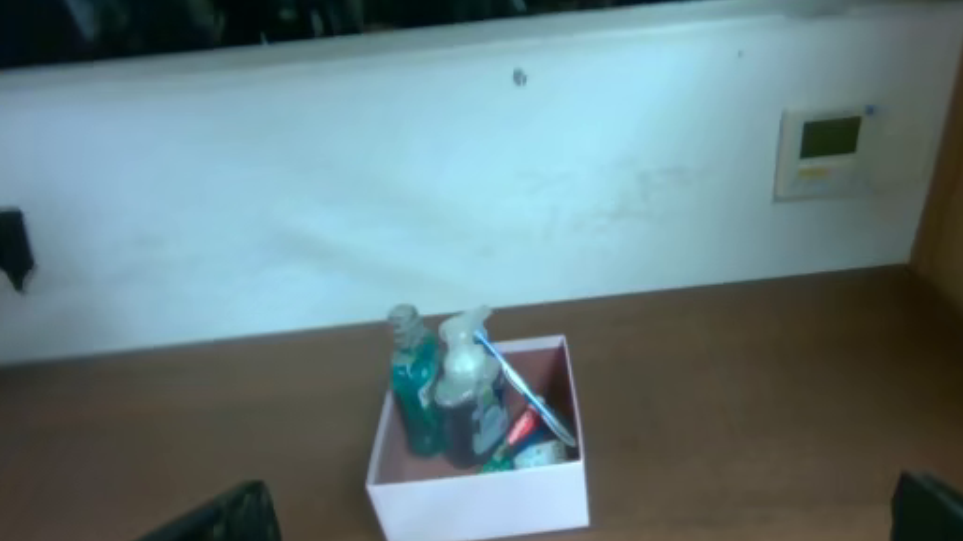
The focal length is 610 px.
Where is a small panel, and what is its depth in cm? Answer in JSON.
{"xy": [830, 139], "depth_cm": 82.1}
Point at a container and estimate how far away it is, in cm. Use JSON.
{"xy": [480, 504], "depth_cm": 54.7}
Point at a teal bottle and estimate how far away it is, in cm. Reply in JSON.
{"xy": [411, 399], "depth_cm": 62.5}
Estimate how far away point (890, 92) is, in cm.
80.1
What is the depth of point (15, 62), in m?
0.731
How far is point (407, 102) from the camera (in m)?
0.755
